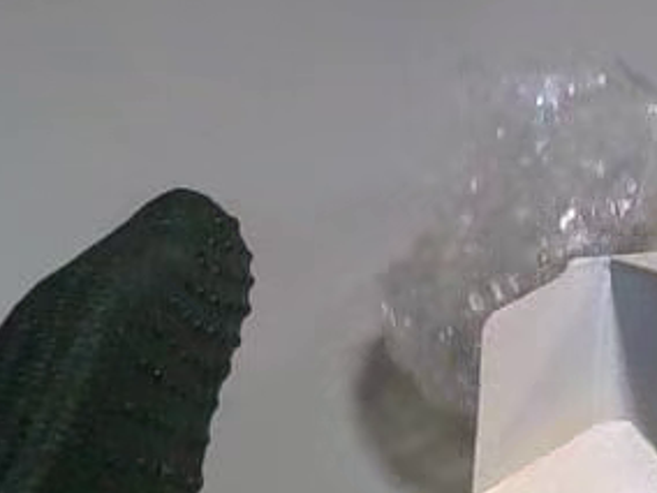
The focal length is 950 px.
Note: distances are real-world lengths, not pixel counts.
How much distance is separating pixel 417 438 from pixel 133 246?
129 mm

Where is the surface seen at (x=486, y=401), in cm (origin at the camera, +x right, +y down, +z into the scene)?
(2.0, 2.0, 12.1)

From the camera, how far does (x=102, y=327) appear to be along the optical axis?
0.251 ft

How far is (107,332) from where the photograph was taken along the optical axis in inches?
3.01

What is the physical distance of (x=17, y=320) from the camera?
0.078m

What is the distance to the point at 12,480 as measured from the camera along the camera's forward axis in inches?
2.57

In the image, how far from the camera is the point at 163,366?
8.4 centimetres

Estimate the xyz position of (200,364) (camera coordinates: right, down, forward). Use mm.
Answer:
(-12, 11, 93)

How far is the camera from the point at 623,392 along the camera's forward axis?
116 millimetres

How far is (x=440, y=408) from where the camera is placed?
212 millimetres

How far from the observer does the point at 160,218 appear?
0.095m

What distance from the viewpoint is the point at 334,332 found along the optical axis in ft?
0.765

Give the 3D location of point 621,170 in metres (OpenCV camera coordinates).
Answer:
(0.054, -0.014, 0.169)

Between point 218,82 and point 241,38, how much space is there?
41 mm
